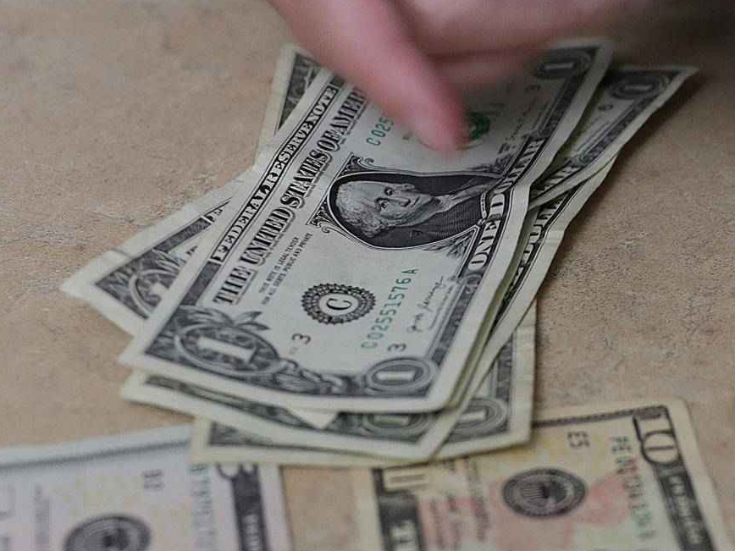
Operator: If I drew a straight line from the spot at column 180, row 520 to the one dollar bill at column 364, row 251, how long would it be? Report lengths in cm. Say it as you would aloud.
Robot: eight centimetres
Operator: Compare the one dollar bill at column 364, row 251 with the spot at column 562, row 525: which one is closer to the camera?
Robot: the spot at column 562, row 525
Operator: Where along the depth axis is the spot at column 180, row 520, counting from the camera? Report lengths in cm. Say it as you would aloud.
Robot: thirty-four centimetres
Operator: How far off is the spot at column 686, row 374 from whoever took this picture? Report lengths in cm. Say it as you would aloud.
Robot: thirty-eight centimetres
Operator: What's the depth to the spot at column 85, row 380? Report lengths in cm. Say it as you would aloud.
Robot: thirty-seven centimetres
